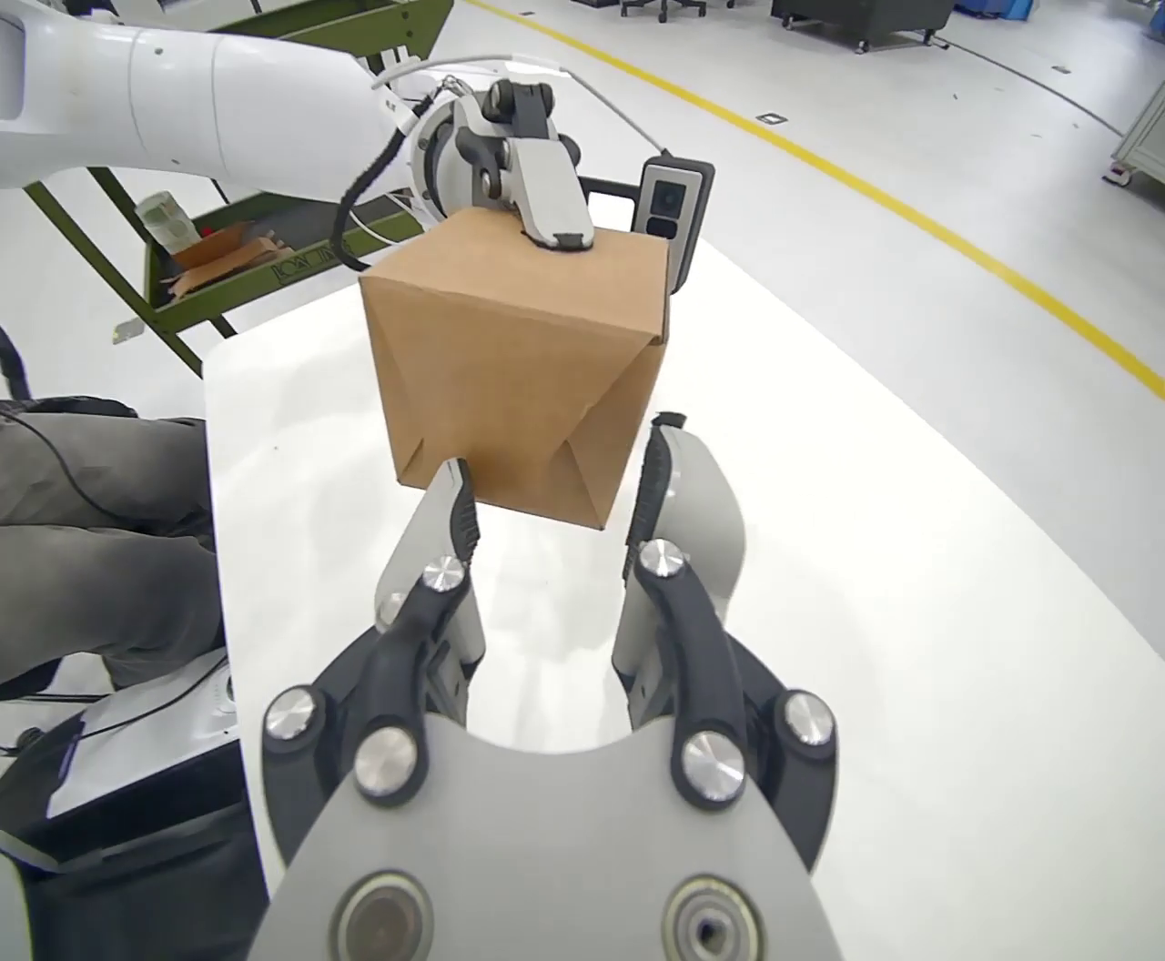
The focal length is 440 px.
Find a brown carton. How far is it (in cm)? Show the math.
Pixel: (515, 359)
Opposite edges: (370, 341), (652, 386)
Span in pixels = sqrt((652 - 370)**2 + (386 - 341)**2) = 286 px
Actual span ~ 8.3 cm
Distance from the camera = focal length * actual span / span in pixels = 440 * 8.3 / 286 = 12.8 cm
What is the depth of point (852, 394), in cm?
40.3
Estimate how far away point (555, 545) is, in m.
0.348
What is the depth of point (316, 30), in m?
0.589
